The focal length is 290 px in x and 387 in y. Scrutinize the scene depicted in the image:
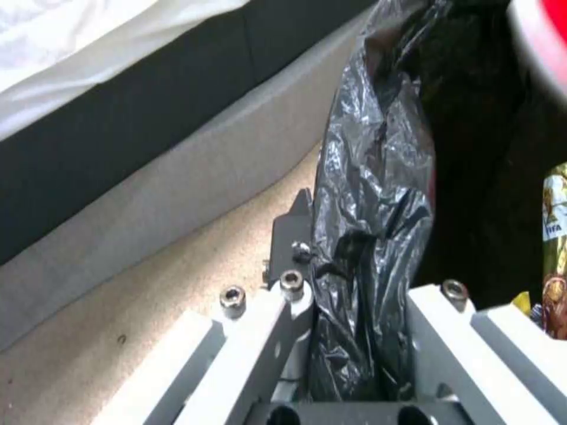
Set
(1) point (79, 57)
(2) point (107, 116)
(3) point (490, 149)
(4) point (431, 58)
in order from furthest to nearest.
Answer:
(2) point (107, 116) → (1) point (79, 57) → (3) point (490, 149) → (4) point (431, 58)

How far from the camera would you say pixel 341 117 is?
0.13 m

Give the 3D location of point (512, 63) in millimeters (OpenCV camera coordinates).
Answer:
(132, -65, 162)

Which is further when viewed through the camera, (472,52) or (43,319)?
(43,319)

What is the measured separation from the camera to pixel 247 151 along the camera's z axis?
1.719 feet

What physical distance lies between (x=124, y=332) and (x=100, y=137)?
0.22m

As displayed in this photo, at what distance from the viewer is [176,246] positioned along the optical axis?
528 mm

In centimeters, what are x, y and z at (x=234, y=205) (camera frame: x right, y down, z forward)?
(-9.3, -1.4, 55.8)

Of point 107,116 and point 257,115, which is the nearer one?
point 107,116

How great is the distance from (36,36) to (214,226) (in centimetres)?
31.7

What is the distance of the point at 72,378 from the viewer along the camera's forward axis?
0.42 meters

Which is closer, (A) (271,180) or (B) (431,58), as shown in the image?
(B) (431,58)

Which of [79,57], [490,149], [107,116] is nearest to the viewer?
[490,149]

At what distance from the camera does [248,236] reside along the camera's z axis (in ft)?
1.68

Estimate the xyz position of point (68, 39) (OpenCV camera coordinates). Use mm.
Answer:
(-233, -143, 308)

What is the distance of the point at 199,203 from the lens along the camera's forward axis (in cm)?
52.1

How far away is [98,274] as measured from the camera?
49.1 cm

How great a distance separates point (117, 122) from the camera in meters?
0.40

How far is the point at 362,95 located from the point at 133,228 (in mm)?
460

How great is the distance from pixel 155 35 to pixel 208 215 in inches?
9.74

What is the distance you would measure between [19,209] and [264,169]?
0.37m

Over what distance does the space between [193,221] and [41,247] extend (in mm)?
227

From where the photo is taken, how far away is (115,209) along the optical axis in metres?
0.45
